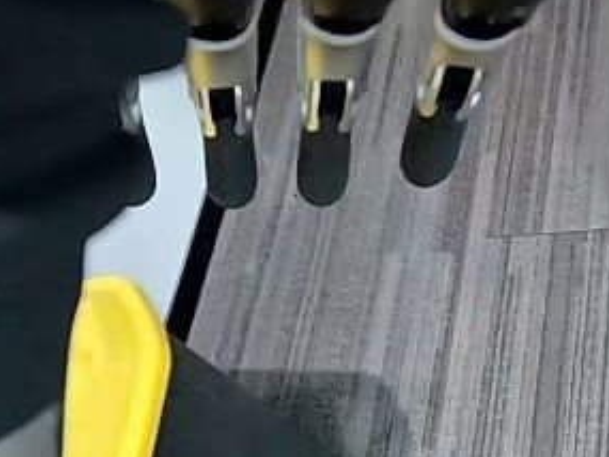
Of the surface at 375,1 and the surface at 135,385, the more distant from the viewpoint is the surface at 135,385.
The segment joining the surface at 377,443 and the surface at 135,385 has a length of 42.4 cm.
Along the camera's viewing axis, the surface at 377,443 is 71.4 cm out.
